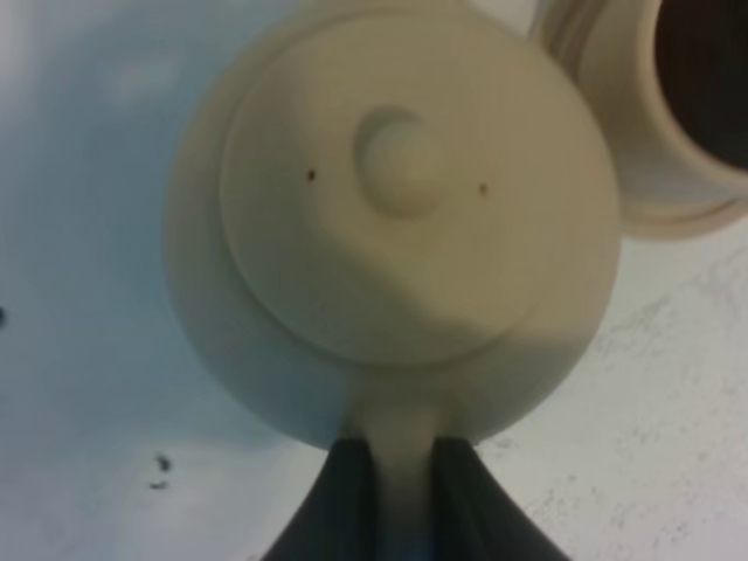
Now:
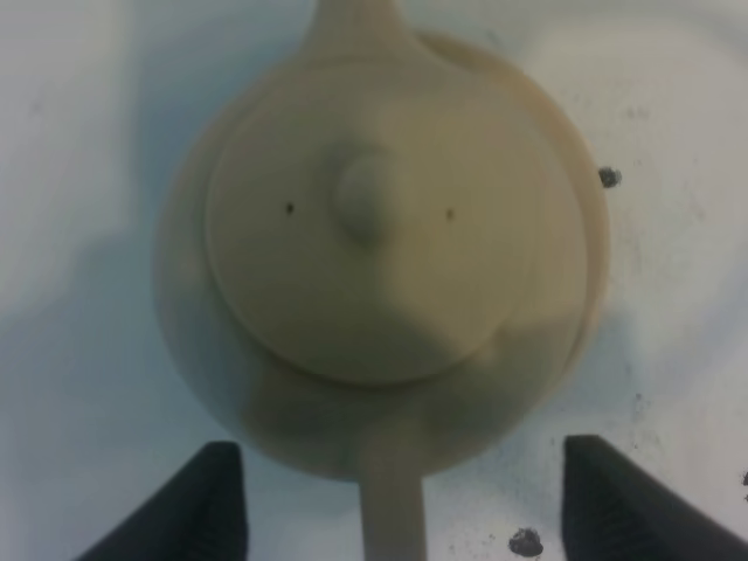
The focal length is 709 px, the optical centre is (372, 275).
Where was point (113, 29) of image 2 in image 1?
out of view
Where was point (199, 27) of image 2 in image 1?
out of view
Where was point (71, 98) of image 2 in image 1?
out of view
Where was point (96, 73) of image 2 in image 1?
out of view
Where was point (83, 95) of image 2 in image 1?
out of view
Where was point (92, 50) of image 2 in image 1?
out of view
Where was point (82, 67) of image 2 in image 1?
out of view
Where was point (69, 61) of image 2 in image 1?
out of view
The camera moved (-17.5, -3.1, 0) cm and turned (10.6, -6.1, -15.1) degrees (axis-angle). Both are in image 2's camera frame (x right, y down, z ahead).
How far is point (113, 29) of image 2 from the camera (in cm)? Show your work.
In image 1: out of view, so can't triangulate
Depth ≈ 16.9 cm
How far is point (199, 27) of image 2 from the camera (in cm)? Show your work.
In image 1: out of view, so can't triangulate
Depth ≈ 17.0 cm
